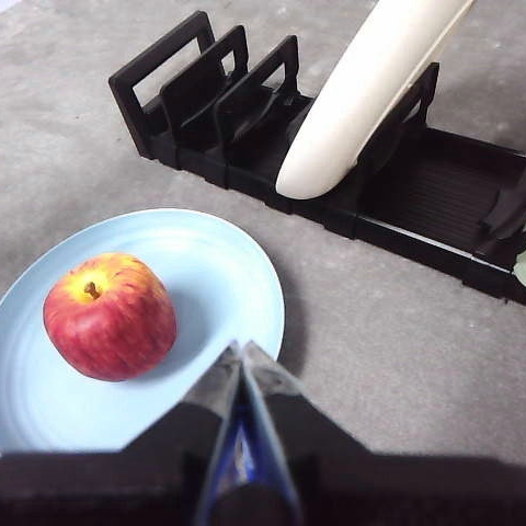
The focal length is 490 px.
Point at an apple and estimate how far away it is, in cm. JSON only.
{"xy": [110, 316], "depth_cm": 26.3}
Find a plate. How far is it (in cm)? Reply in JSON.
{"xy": [213, 275], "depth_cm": 34.8}
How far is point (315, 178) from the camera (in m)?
0.275
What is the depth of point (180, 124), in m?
0.416
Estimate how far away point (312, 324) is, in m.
0.318
